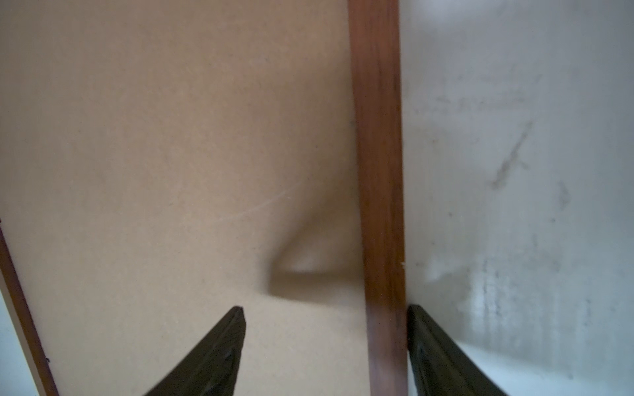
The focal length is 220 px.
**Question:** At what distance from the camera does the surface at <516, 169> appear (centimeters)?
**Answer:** ~7.6 cm

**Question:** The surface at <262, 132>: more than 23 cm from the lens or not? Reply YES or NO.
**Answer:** NO

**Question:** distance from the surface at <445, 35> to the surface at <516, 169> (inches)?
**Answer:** ~1.9 in

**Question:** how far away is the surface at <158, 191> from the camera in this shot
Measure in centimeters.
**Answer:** ~12.3 cm

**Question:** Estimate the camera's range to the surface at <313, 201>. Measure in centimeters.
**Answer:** ~10.1 cm

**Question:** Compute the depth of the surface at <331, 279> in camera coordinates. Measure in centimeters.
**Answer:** ~10.5 cm

